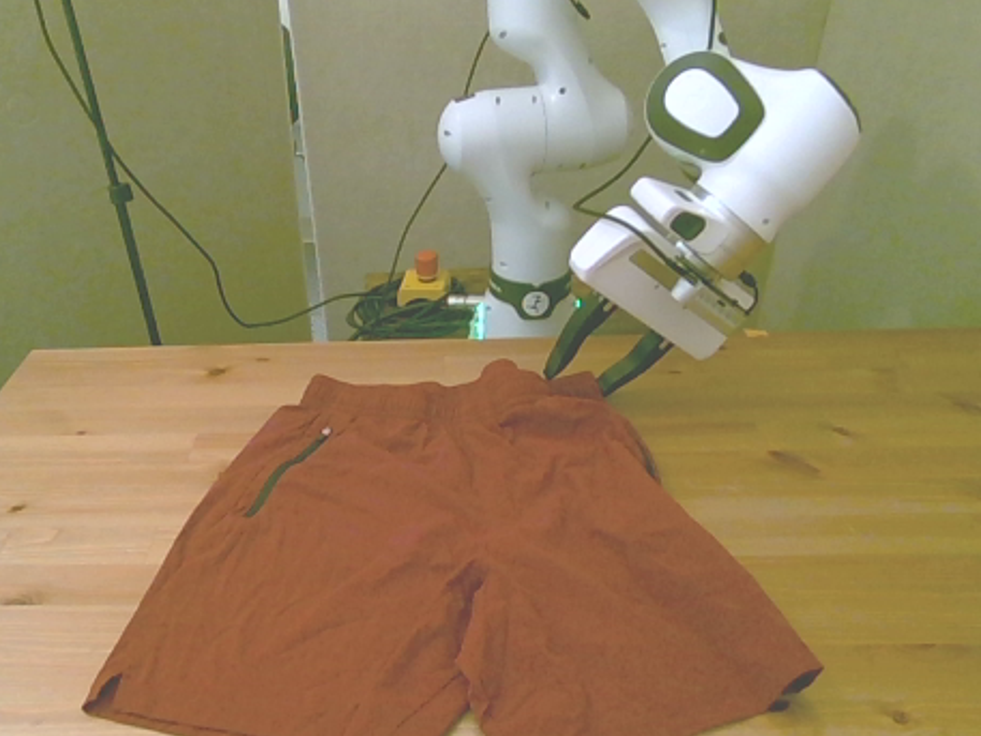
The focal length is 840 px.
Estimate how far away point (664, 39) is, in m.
0.873
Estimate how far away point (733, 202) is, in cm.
73.0
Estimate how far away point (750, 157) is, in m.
0.723
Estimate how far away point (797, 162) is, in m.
0.708
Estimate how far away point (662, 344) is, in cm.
83.4
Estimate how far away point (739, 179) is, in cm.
73.0
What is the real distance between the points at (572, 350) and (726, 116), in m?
0.243
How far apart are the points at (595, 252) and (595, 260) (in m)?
0.008
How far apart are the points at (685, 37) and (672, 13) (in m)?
0.028
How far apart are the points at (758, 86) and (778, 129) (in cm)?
4.5
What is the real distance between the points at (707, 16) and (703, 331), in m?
0.320
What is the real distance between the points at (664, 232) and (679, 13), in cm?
28.1
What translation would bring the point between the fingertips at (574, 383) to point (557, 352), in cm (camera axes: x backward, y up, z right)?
3.1, 2.9, -2.3
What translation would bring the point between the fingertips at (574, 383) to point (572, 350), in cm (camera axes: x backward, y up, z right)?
4.0, 3.0, -1.0
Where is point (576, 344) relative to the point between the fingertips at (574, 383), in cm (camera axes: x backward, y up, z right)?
4.4, 3.6, -0.7
